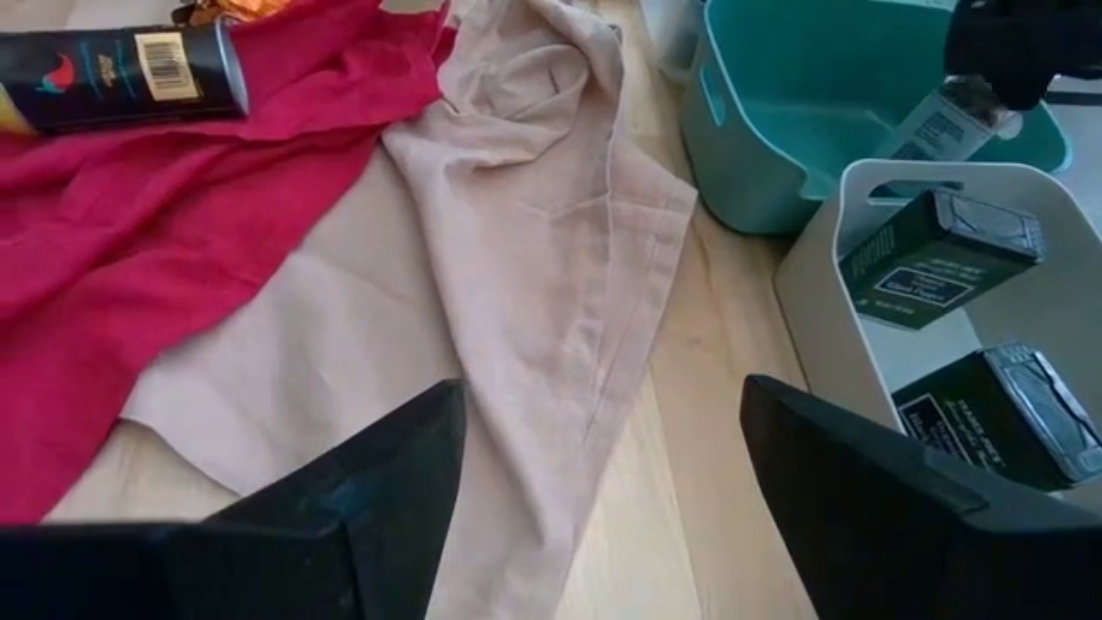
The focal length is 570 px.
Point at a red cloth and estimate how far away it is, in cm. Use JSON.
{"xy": [155, 224], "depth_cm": 27.5}
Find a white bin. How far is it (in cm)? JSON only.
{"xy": [810, 285], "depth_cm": 29.5}
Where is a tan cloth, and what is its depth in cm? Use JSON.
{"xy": [517, 259], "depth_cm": 30.5}
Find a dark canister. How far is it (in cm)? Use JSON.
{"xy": [121, 78], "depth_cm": 27.0}
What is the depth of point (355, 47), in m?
0.342
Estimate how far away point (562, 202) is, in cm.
32.6
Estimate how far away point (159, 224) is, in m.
0.275
